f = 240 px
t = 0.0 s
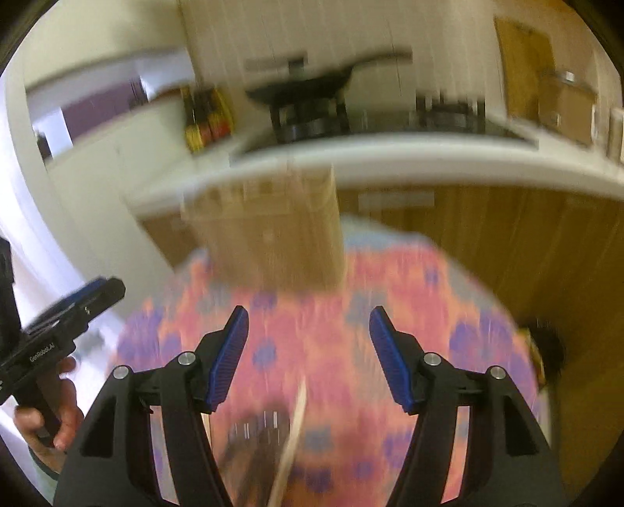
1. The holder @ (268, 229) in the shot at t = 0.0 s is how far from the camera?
251 millimeters
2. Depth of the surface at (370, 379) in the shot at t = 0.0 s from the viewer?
218 millimeters
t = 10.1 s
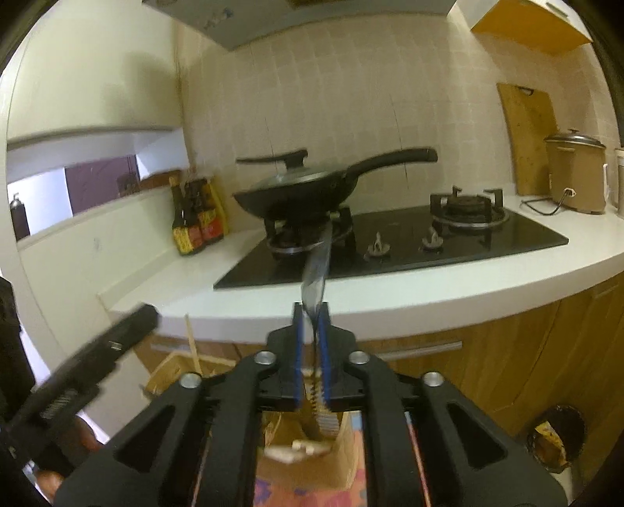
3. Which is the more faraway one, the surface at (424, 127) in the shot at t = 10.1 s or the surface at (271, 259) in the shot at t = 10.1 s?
The surface at (424, 127) in the shot at t = 10.1 s
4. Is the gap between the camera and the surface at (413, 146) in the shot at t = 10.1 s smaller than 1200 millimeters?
Yep
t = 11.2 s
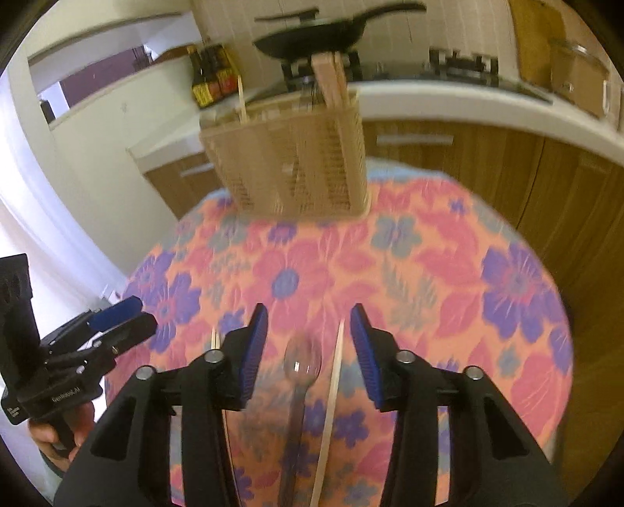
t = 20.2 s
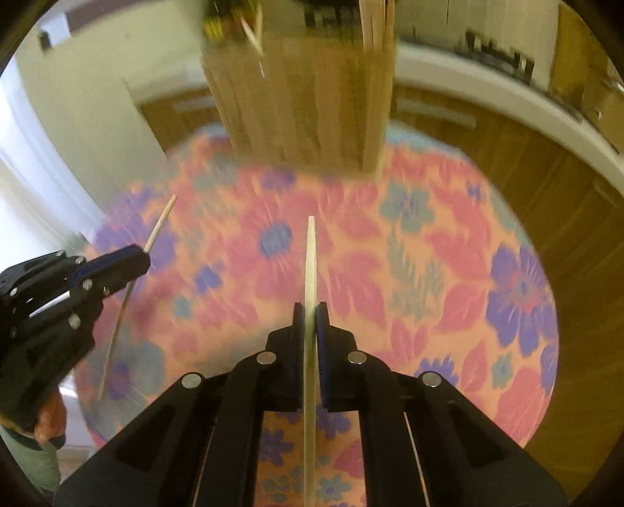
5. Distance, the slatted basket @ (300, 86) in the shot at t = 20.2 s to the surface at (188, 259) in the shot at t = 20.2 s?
194 millimeters
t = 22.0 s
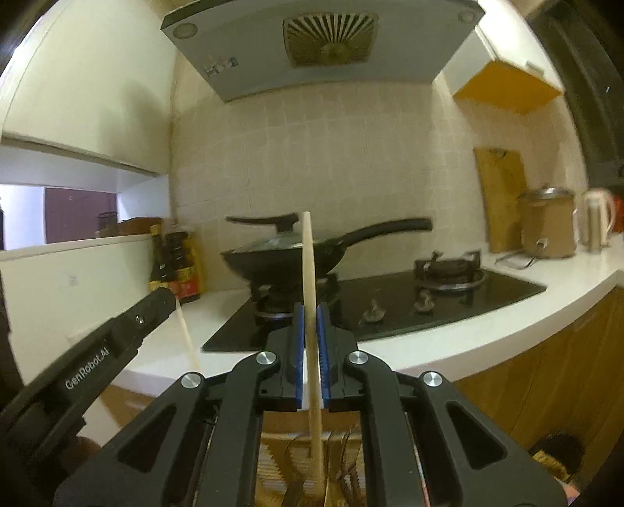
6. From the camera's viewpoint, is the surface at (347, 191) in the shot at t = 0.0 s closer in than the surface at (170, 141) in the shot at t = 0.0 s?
Yep
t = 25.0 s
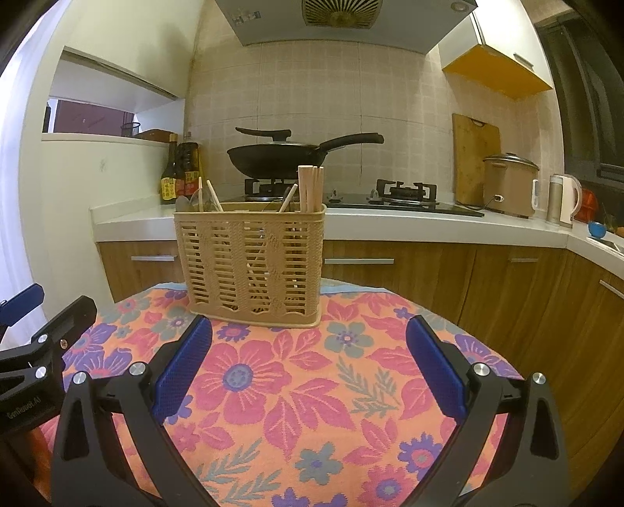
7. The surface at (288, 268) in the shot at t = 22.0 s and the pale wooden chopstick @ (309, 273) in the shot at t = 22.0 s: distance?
346 millimeters
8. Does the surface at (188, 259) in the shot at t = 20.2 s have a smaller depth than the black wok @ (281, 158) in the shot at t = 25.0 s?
Yep
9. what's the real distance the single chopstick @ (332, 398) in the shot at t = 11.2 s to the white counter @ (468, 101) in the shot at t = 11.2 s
456 millimeters
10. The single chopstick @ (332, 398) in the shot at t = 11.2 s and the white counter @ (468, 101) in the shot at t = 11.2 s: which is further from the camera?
The white counter
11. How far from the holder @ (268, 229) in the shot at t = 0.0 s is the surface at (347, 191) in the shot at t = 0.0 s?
226 millimeters
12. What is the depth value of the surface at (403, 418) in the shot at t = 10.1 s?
50 millimeters
